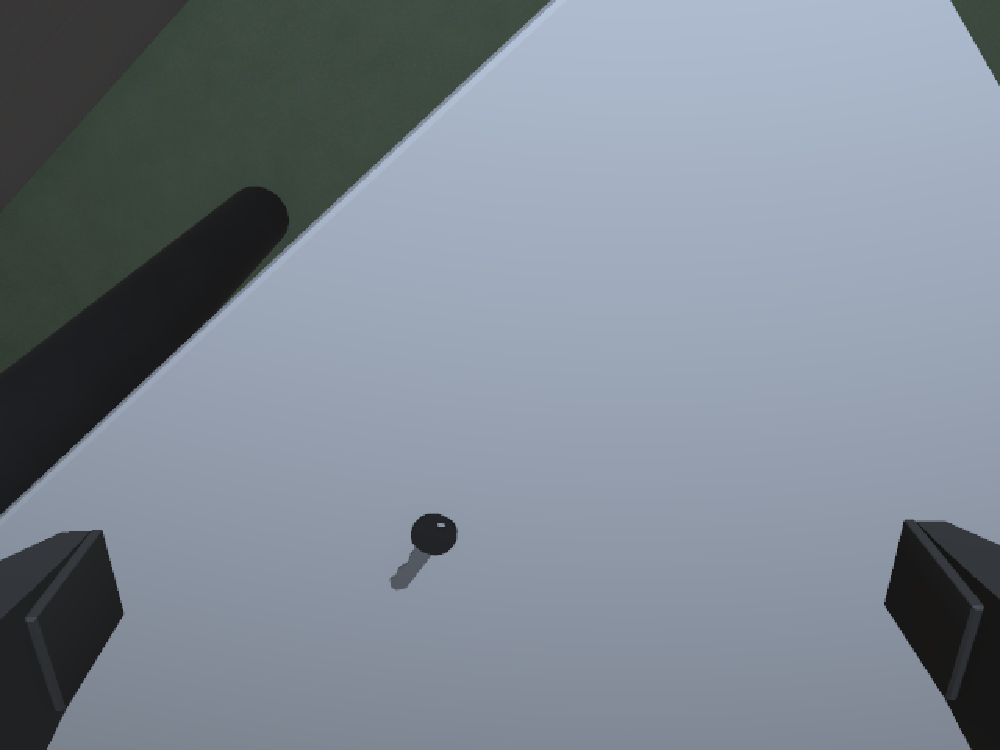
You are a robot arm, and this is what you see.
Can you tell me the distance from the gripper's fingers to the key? I'd put it at 9.7 in.
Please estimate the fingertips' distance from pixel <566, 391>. approx 8.4 in
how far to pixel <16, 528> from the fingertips Looks like 12.5 in.
